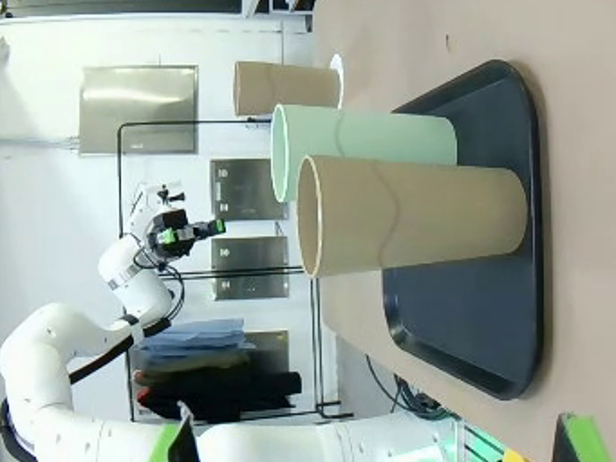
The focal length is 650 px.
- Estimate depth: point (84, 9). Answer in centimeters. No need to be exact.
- About 425 cm
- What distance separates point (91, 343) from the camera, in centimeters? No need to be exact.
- About 116 cm
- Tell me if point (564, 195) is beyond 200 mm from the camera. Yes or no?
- Yes
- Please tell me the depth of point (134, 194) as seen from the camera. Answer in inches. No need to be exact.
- About 166 in
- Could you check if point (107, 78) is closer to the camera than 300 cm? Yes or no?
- No
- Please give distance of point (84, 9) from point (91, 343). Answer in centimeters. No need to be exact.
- About 374 cm
